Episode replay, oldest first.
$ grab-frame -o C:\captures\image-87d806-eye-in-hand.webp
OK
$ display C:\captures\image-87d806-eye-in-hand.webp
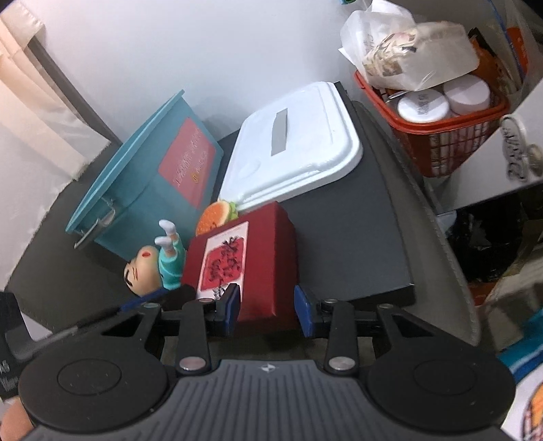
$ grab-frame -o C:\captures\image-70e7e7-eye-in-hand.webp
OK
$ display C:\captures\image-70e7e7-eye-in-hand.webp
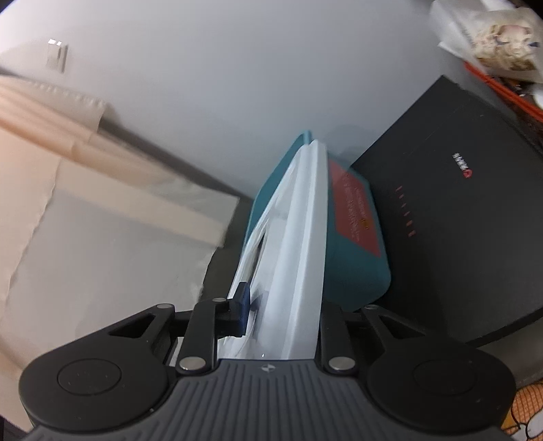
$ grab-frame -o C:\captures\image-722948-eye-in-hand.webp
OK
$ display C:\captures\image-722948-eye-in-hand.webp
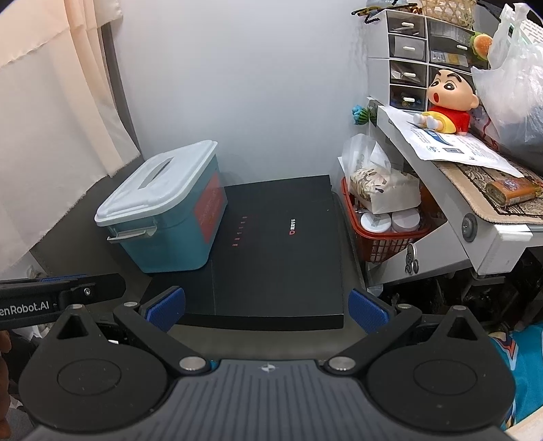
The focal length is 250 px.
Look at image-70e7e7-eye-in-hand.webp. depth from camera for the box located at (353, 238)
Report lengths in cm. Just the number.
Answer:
29.2
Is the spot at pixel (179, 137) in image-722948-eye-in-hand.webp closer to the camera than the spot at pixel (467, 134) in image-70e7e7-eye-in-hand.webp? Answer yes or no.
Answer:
No.
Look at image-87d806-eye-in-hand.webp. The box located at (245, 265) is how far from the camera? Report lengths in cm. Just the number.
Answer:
19.9
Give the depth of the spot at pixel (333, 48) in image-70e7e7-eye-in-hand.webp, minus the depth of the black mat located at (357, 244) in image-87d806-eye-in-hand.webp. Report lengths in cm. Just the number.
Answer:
15.3
